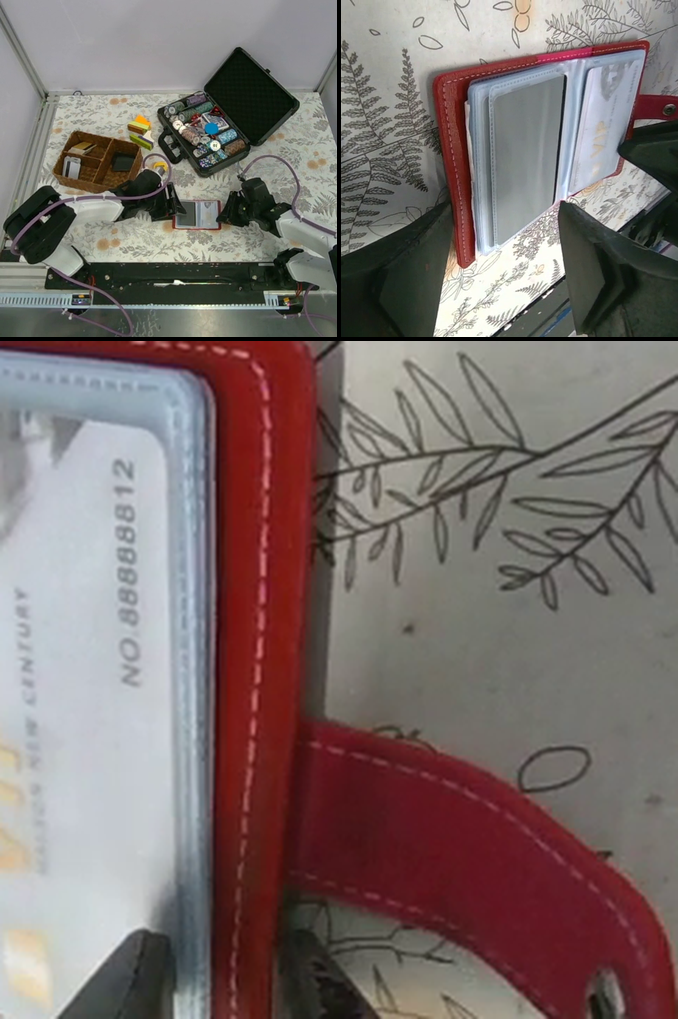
Between the whitish card at pixel (23, 655) and the point at (523, 407), the greater distance from the camera belongs to the whitish card at pixel (23, 655).
Measured from the camera, the point at (211, 864) is 140 mm away.
Seen from the camera, the point at (337, 871) lies at a depth of 138 mm.
